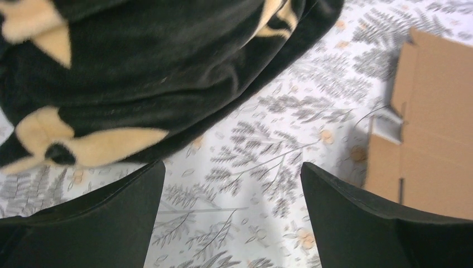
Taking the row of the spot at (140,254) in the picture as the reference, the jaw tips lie above it.
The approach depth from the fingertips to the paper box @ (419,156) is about 6 centimetres.
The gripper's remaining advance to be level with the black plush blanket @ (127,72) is 9 centimetres.
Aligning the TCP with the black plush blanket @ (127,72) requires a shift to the left.
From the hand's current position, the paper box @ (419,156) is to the right.
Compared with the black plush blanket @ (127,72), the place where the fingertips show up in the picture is lower.
